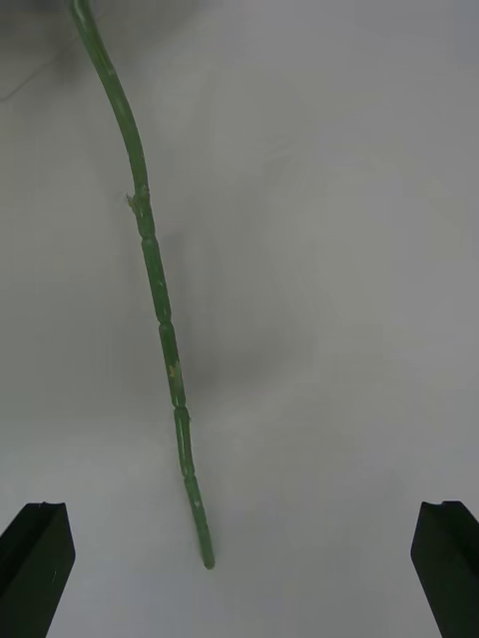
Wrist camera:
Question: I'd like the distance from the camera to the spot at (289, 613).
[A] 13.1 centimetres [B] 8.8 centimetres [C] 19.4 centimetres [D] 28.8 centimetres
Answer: C

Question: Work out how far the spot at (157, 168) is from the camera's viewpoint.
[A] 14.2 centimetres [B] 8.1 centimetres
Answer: A

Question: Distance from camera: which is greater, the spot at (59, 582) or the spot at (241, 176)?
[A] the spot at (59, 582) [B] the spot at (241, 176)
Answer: B

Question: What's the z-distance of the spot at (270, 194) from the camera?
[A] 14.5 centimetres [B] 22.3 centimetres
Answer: A

